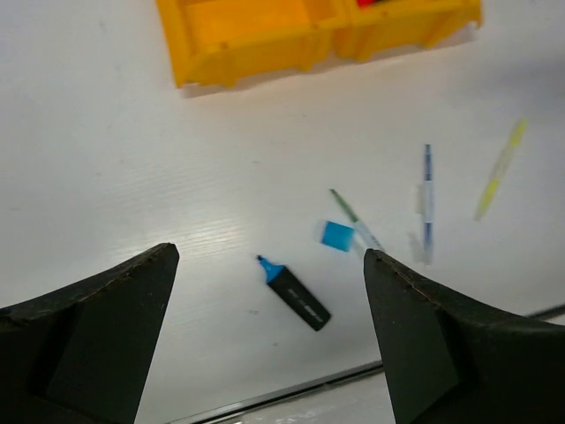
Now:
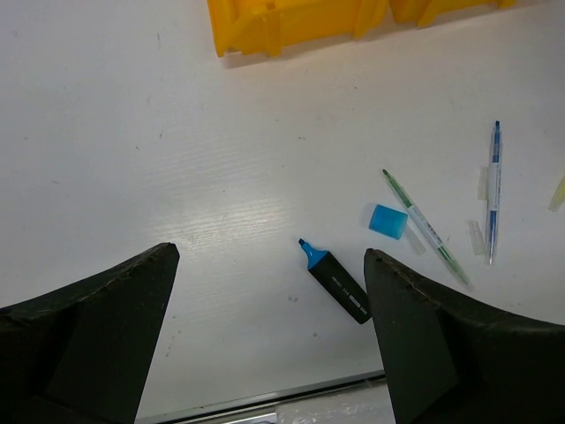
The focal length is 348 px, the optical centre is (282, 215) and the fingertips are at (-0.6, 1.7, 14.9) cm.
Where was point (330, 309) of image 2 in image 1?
[288, 319]
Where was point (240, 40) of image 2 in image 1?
[197, 73]
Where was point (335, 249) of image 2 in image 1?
[290, 263]
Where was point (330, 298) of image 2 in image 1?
[288, 309]
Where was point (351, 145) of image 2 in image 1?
[302, 167]
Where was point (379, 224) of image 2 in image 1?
[329, 239]
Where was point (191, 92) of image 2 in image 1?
[150, 120]
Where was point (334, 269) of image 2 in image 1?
[290, 282]
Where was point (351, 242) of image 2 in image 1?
[305, 256]
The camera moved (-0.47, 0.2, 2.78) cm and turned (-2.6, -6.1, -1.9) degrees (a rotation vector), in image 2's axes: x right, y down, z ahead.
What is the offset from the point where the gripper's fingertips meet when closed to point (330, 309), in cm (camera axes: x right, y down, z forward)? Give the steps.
In image 1: (288, 319)
Lens distortion: small
Corrected for the turn = (288, 319) rotated by (2.6, 6.1, 1.9) degrees = (322, 303)
Disparity in x = 322 - 330 = -8 px, too small to triangulate
Depth by eye ≈ 33.7 cm
Right of the camera = (x - centre x) * depth / focal length = (330 - 282) * 33.7 / 348 = 4.6 cm
Down from the camera = (y - centre y) * depth / focal length = (309 - 215) * 33.7 / 348 = 9.1 cm
Offset = (right, down, depth) - fingertips = (4.6, 9.1, 33.7) - (-0.6, 1.7, 14.9) = (5.2, 7.4, 18.8) cm
Between the fingers? no
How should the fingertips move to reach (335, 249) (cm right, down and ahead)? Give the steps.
In image 1: (290, 263)
Lens distortion: small
Corrected for the turn = (290, 263) rotated by (2.6, 6.1, 1.9) degrees = (326, 248)
Disparity in x = 326 - 335 = -9 px, too small to triangulate
Depth by eye ≈ 34.2 cm
Right of the camera = (x - centre x) * depth / focal length = (335 - 282) * 34.2 / 348 = 5.2 cm
Down from the camera = (y - centre y) * depth / focal length = (249 - 215) * 34.2 / 348 = 3.3 cm
Offset = (right, down, depth) - fingertips = (5.2, 3.3, 34.2) - (-0.6, 1.7, 14.9) = (5.8, 1.6, 19.3) cm
Between the fingers? no
